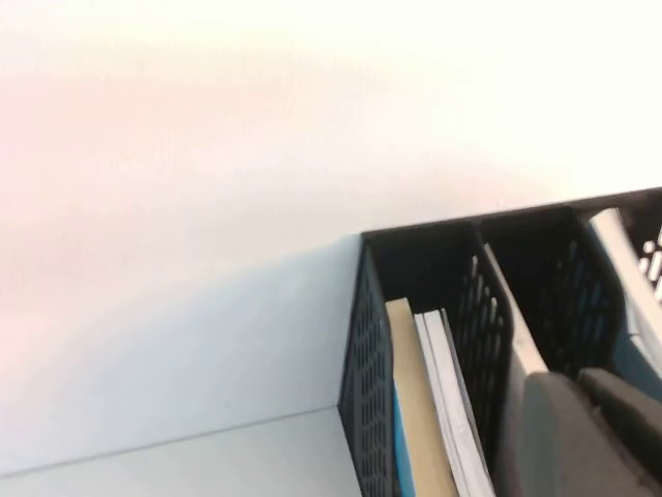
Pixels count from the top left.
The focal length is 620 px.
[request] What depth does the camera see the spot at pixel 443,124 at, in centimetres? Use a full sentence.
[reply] Relative to the camera, the spot at pixel 443,124 sits at a depth of 41.4 centimetres.
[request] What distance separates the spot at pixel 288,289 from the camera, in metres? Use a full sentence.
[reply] The spot at pixel 288,289 is at a depth of 0.508 metres.
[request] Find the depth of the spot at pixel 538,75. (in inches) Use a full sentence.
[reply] The z-distance from the camera to the spot at pixel 538,75 is 15.8 inches.
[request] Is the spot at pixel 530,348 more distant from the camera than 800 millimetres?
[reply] no
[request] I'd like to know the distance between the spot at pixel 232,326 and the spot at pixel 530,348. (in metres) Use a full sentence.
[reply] The real-world distance between the spot at pixel 232,326 and the spot at pixel 530,348 is approximately 0.239 metres.
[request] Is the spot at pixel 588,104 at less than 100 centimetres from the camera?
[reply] yes
